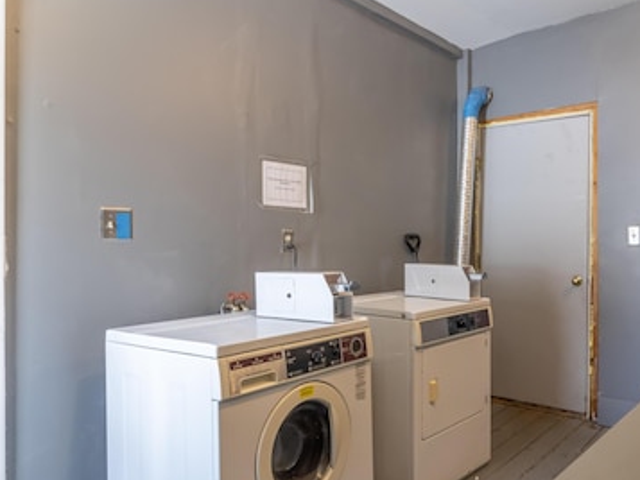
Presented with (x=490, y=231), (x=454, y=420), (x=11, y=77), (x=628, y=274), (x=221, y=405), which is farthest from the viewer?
(x=490, y=231)

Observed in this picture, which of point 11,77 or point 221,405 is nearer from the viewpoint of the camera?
point 221,405

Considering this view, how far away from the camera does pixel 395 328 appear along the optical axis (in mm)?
2310

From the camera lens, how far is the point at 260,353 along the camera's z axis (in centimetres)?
158

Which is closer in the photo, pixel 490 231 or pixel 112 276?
pixel 112 276

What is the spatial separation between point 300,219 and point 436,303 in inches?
33.7

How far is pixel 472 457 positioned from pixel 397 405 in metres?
0.61

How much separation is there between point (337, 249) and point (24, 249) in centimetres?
153

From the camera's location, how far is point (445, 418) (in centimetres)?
235

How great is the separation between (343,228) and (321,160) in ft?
1.35

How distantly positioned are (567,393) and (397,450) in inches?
64.1

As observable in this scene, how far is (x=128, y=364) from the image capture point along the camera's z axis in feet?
6.04

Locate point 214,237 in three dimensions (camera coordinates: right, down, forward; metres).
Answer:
(-0.46, 0.00, 2.45)

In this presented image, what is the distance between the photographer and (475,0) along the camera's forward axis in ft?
10.2

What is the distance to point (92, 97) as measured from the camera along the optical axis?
6.99 feet

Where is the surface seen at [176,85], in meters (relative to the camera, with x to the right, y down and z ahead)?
(-0.58, -0.64, 2.35)

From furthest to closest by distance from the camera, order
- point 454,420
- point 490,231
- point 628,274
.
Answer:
point 490,231 → point 628,274 → point 454,420

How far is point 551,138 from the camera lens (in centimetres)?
337

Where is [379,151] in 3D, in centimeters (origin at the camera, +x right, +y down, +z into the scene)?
(40, -56, 330)

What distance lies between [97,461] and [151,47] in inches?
64.7

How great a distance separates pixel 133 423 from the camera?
1796mm

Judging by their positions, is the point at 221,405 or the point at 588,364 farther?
the point at 588,364

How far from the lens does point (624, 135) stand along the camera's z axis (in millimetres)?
3004
